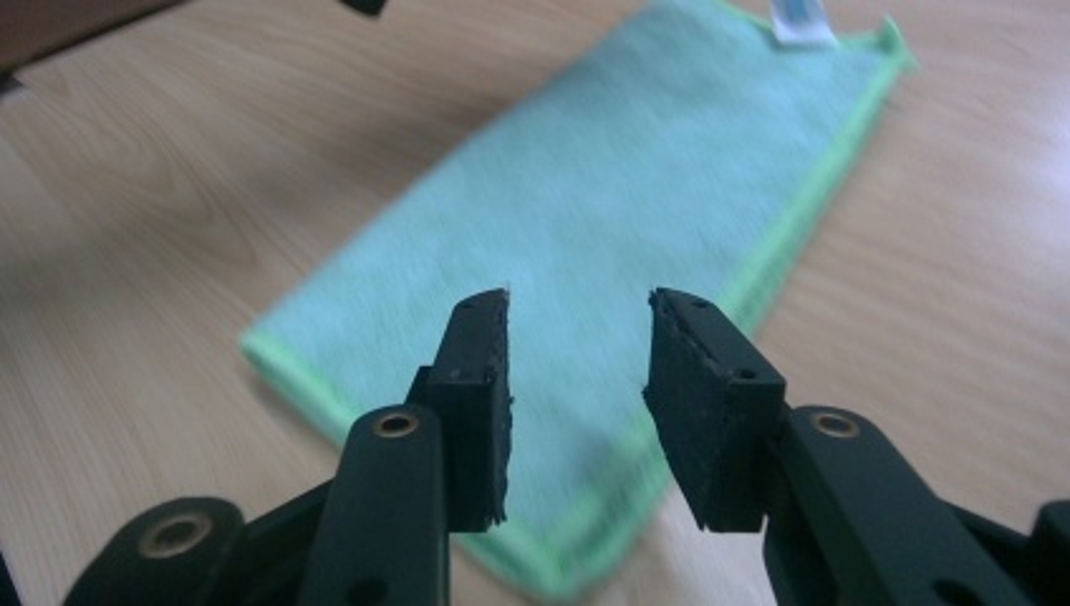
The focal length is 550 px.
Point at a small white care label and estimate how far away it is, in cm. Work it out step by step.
Location: (803, 31)
Edges: (773, 22), (826, 22)
Apparent size = 826 - 773 = 53 px
Physical size: about 2.5 cm
Depth = focal length * physical size / apparent size = 550 * 2.5 / 53 = 25.9 cm
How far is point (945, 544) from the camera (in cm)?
5.1
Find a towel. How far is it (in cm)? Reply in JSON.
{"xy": [652, 178], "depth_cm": 21.1}
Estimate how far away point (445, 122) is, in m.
0.254
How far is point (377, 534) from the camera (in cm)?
5.3
